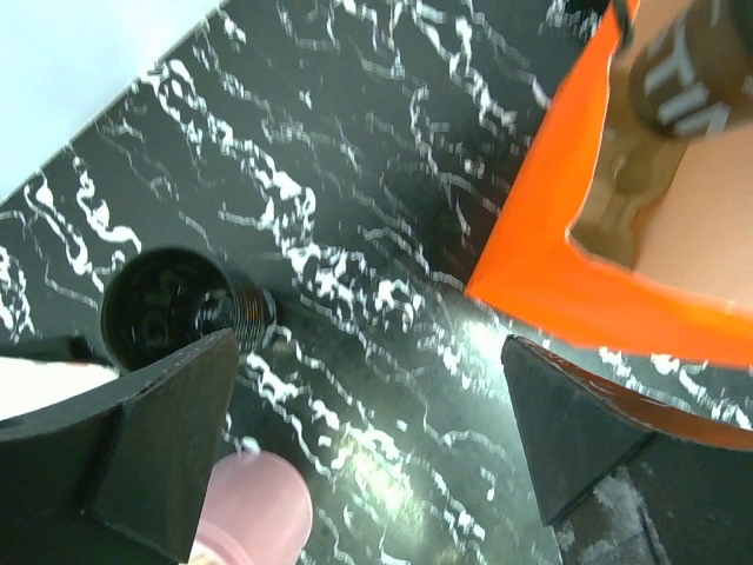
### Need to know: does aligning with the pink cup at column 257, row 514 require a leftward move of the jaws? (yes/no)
yes

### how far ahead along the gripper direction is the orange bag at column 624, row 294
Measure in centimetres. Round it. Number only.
2

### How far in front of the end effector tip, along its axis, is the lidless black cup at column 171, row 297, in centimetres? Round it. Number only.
13

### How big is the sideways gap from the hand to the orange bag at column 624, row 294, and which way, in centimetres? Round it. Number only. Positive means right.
+9

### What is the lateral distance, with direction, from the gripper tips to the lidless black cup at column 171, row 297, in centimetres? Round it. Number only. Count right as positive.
-15

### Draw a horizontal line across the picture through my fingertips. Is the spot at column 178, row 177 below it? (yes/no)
no

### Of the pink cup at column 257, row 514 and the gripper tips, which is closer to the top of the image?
the gripper tips

